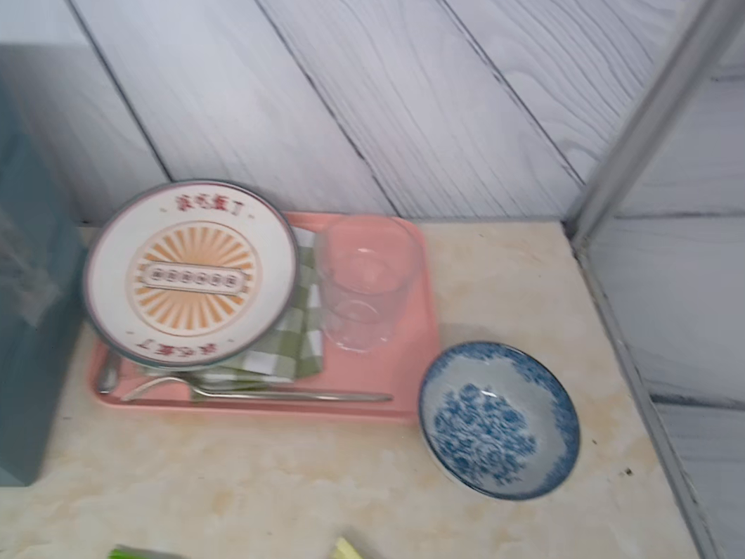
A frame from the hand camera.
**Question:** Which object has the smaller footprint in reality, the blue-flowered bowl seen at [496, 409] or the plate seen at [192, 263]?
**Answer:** The blue-flowered bowl.

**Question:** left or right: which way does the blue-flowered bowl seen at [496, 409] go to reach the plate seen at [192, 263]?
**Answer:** Left.

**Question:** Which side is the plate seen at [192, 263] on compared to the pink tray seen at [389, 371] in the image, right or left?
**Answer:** Left.

